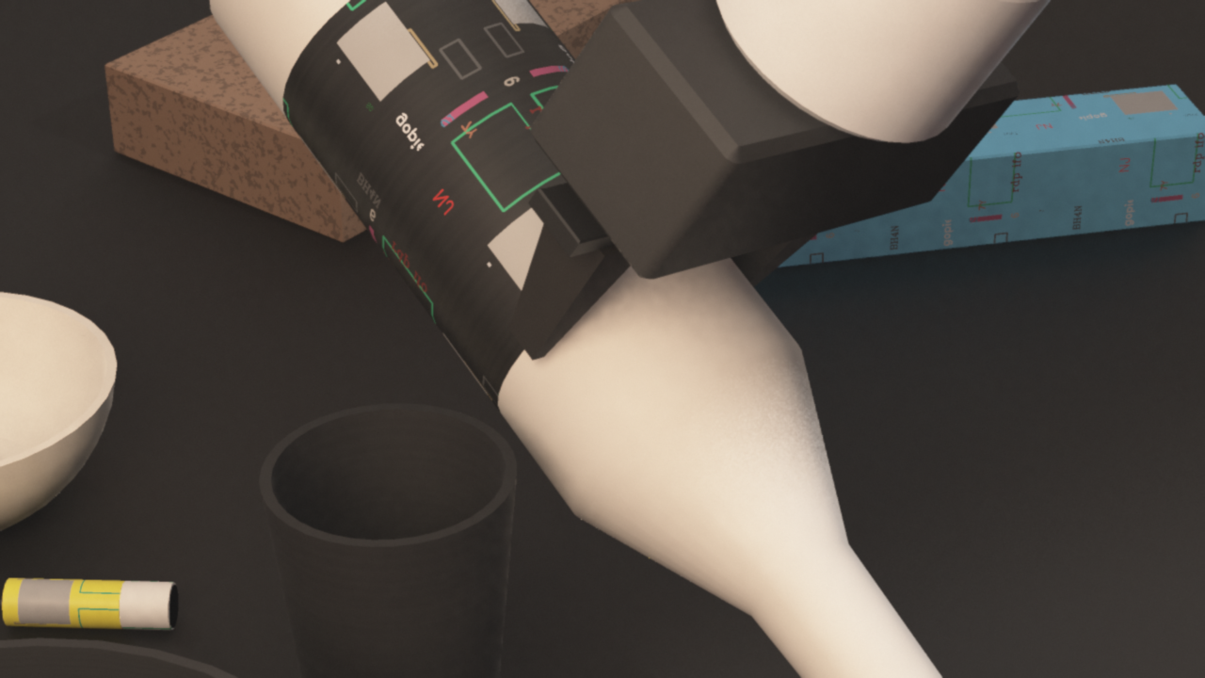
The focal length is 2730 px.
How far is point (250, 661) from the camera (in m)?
0.80
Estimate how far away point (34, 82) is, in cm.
113.5
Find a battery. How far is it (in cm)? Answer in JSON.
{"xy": [89, 604], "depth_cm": 80.4}
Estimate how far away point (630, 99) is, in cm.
64.8
